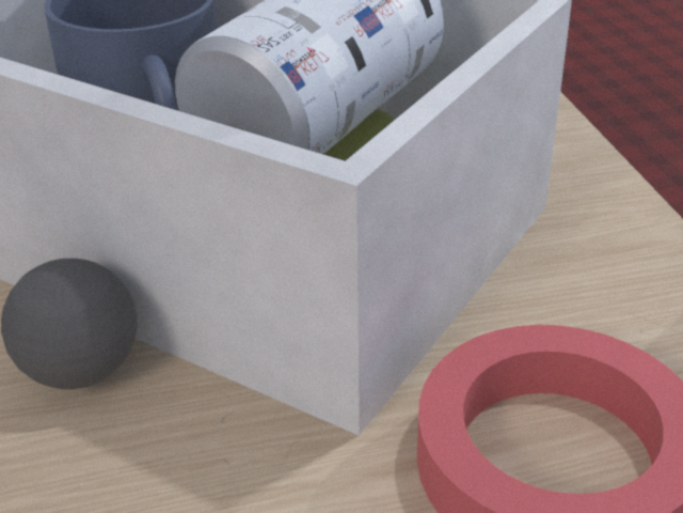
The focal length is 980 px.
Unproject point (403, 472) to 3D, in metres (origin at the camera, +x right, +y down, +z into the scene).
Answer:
(0.025, 0.085, 0.387)

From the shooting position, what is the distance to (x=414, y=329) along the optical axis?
422 millimetres

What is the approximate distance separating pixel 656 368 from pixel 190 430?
0.633ft

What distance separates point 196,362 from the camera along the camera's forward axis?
0.44m

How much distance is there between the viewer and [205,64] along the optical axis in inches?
15.11

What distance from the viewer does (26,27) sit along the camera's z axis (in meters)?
0.56

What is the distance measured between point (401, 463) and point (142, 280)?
0.451 feet

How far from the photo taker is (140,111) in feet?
1.25

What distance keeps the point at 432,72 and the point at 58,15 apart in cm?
20.5

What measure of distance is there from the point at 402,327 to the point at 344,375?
1.43 inches

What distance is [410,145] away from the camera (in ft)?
1.18

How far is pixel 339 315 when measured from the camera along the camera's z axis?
1.220 feet

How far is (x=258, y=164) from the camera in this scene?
0.35 metres

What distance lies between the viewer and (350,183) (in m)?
0.34

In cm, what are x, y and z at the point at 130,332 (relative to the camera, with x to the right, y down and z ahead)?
(-8.9, 3.2, 41.6)

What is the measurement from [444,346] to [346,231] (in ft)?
0.40

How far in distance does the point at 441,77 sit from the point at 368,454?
0.22m

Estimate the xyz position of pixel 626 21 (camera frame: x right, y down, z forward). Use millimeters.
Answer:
(220, -180, 751)
